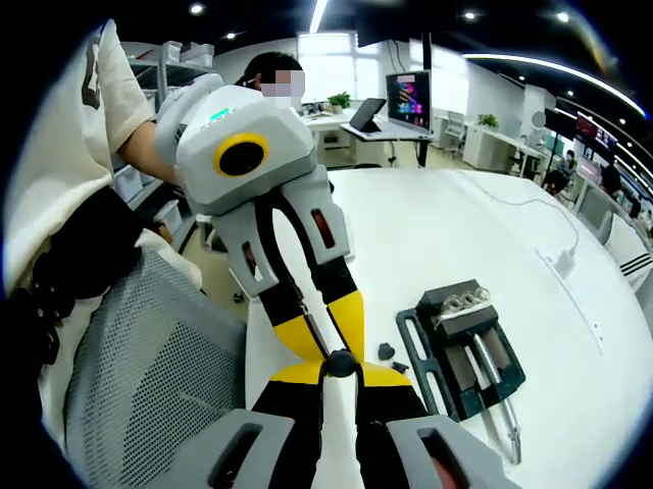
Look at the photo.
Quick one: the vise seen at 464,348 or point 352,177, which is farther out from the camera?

That would be point 352,177.

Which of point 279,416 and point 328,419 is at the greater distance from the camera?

It's point 328,419.

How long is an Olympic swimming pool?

50 metres

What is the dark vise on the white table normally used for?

It is normally used to clamp a workpiece firmly in place while someone works on it.

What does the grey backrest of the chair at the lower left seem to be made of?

It seems to be made of woven mesh fabric.

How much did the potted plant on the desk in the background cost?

Can't tell from the photo.

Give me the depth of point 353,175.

Roughly 59.3 cm.

